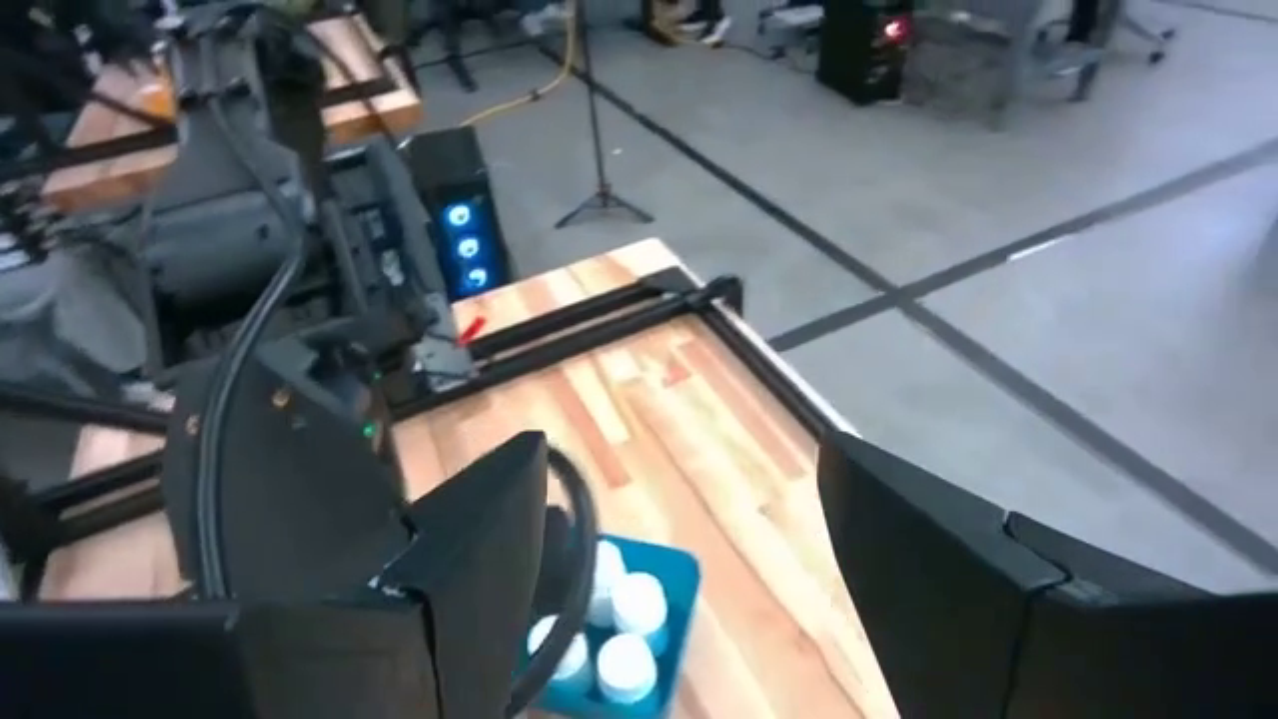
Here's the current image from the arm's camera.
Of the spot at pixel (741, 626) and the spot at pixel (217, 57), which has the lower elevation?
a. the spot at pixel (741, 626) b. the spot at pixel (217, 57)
a
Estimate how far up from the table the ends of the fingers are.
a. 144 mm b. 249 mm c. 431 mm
c
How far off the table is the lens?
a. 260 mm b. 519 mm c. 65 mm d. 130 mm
b
